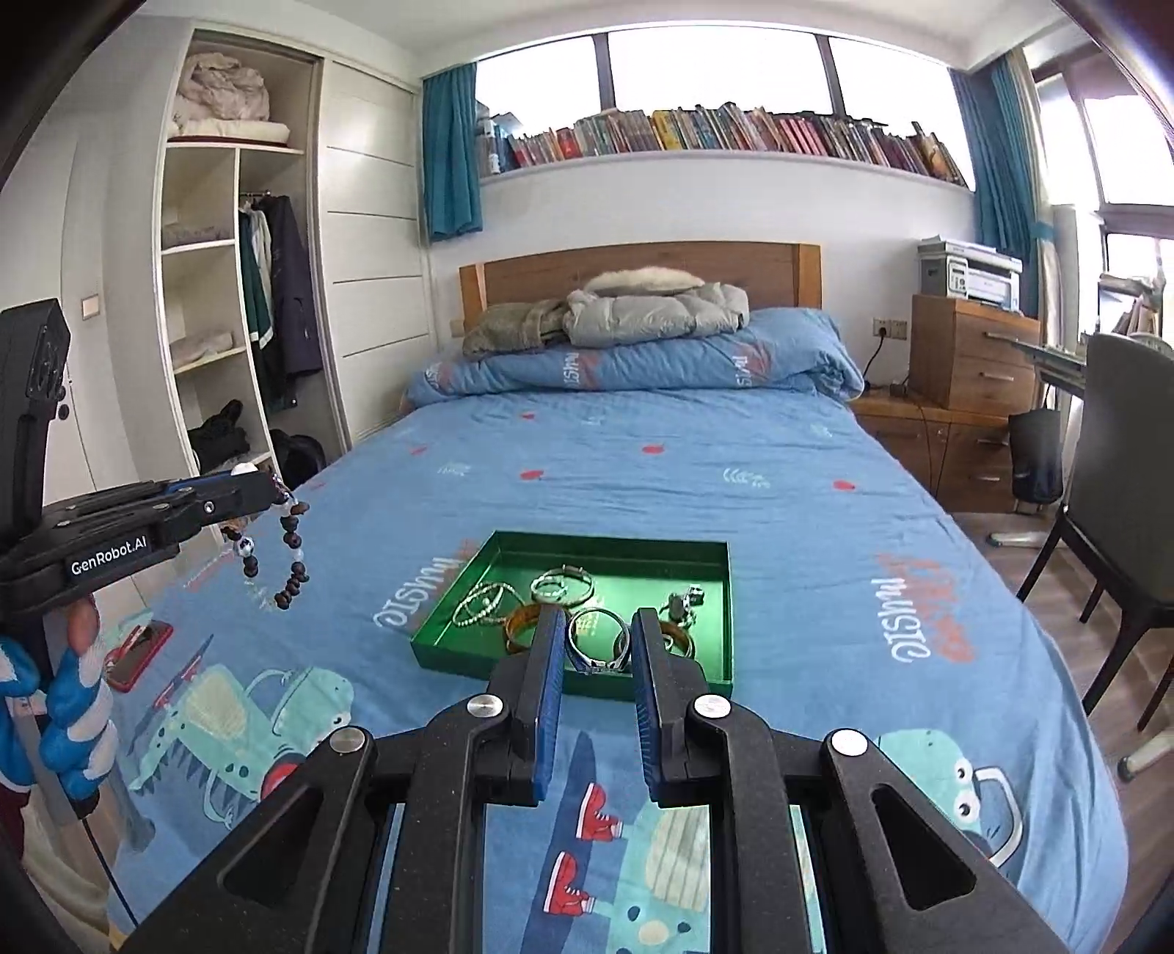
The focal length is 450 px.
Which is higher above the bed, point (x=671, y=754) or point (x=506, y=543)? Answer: point (x=671, y=754)
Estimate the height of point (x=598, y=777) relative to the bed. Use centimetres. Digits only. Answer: 0.0
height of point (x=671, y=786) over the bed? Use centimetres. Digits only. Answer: 24.8
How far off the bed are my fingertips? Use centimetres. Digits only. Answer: 23.1
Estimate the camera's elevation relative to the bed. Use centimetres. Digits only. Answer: 32.0
